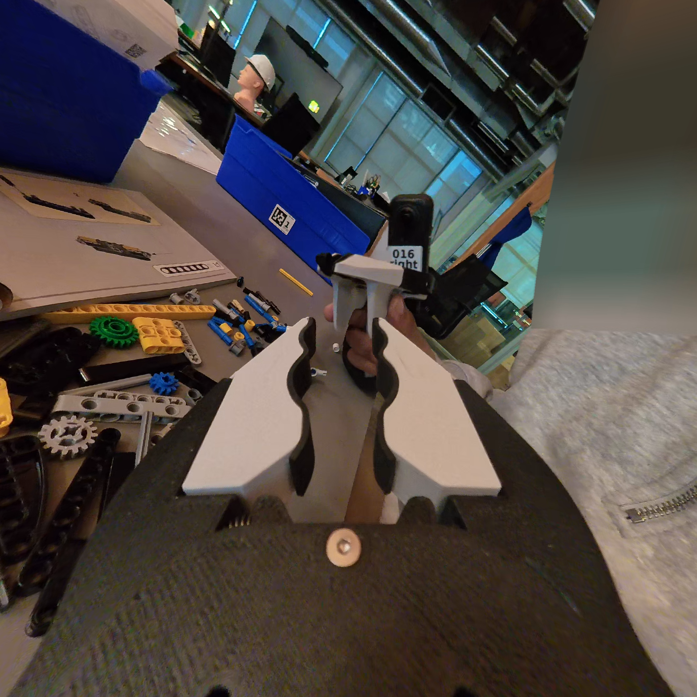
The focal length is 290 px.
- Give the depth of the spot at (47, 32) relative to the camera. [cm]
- The depth is 16.6 centimetres.
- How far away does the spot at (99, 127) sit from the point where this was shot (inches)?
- Approximately 8.9 inches.
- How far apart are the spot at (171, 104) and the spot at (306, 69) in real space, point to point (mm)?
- Roughly 3129 millimetres in a straight line.
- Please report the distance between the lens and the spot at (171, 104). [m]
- Approximately 2.932 metres.
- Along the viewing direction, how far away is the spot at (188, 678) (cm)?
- Close to 3.8 centimetres.
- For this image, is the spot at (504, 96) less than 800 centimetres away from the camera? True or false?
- True.
